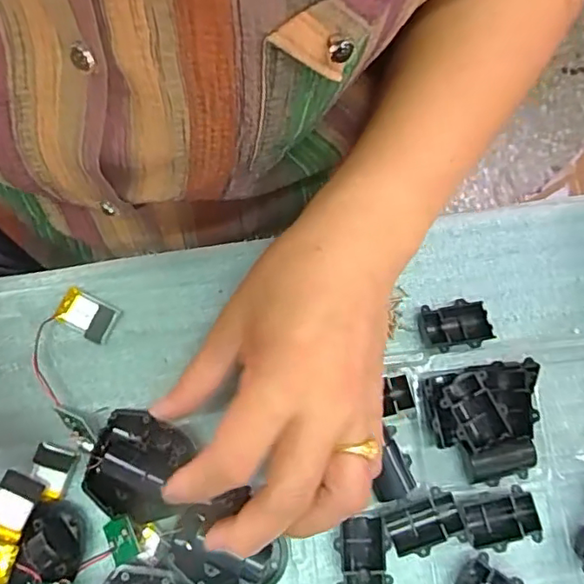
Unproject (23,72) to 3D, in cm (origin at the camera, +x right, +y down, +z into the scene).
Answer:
(-10.0, -8.2, 20.3)

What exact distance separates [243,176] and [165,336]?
0.11 m

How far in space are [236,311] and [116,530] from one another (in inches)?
5.53

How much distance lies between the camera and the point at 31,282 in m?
0.31

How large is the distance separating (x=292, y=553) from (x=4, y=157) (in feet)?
0.79

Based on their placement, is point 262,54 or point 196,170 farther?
point 196,170

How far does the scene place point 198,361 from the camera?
25.7cm

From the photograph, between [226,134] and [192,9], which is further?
[226,134]

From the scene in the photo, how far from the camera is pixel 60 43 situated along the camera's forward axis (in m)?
0.20

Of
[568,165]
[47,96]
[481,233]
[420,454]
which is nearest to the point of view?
[47,96]

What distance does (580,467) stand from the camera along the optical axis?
31.6 cm

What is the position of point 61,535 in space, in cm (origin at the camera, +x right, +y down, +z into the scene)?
(-12.0, 12.7, 28.1)

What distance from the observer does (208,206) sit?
33.2 centimetres

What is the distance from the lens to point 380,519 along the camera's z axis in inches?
11.54

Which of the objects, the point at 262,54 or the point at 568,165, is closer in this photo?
the point at 262,54

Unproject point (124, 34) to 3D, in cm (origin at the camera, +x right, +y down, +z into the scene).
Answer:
(-5.8, -8.9, 19.2)

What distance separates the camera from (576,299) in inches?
13.39

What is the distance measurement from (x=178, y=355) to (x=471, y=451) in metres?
0.17

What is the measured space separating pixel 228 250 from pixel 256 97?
0.12 meters

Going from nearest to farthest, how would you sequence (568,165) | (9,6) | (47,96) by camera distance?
(9,6) < (47,96) < (568,165)

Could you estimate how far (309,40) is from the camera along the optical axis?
0.20 meters

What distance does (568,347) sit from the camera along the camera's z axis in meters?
0.33

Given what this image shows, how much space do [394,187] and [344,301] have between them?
5.7 cm
